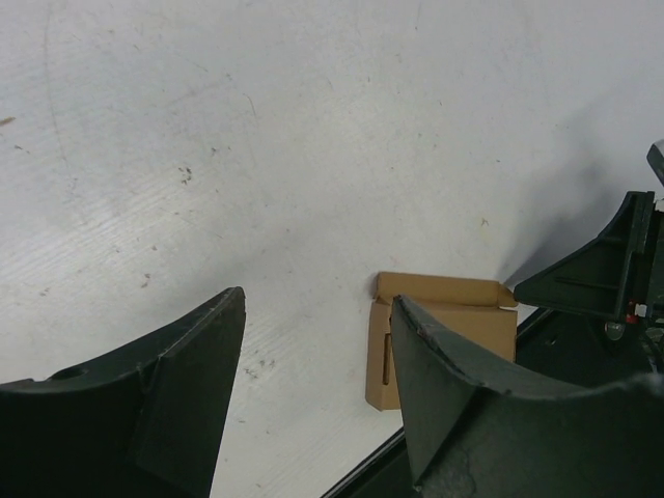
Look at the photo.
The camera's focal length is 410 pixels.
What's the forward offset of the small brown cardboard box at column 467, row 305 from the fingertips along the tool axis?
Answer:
11 cm
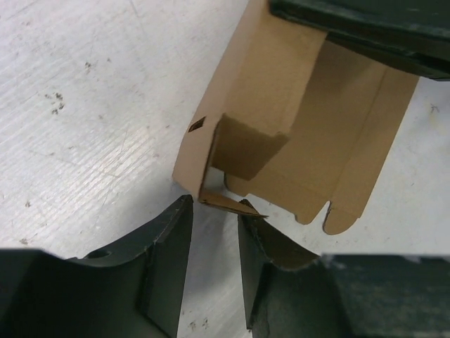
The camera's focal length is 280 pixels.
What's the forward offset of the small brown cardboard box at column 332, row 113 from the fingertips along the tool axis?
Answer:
7 cm
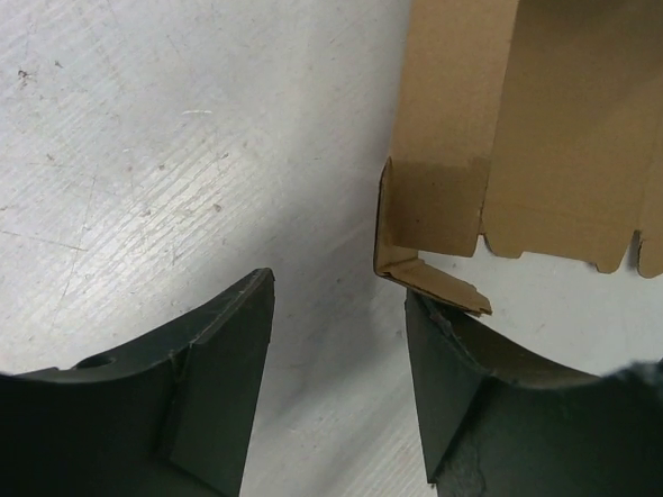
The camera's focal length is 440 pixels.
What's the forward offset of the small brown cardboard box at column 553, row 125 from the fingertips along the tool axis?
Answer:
8 cm
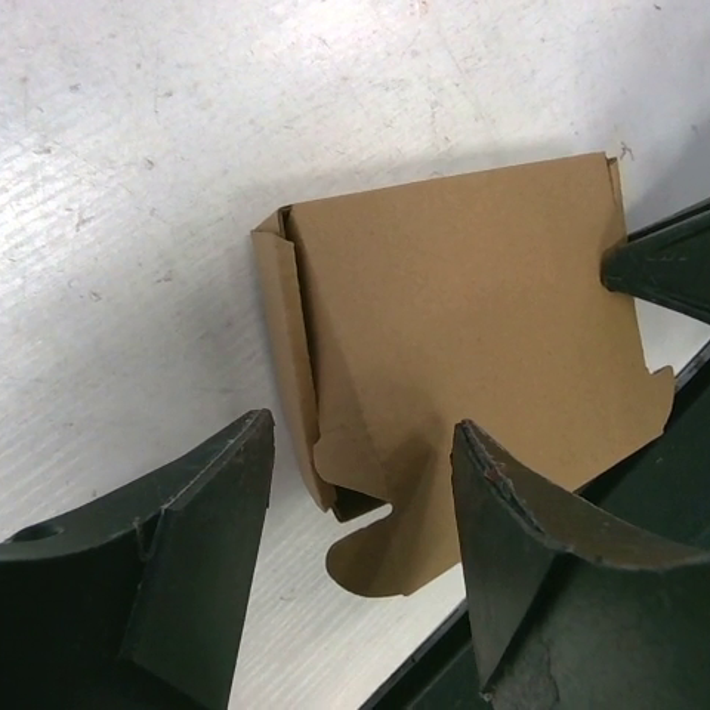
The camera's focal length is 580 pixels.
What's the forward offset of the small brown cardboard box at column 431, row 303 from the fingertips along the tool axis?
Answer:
3 cm
